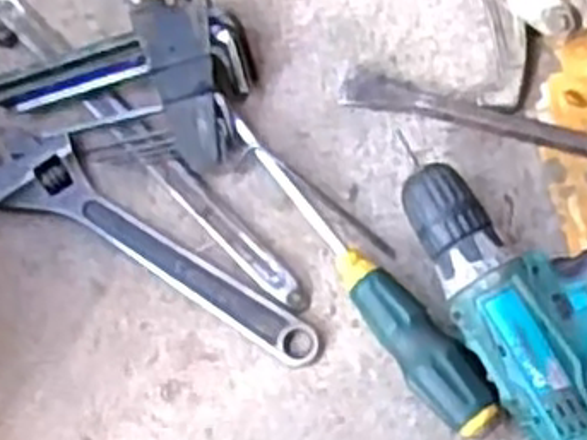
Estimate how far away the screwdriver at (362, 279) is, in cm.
66.1
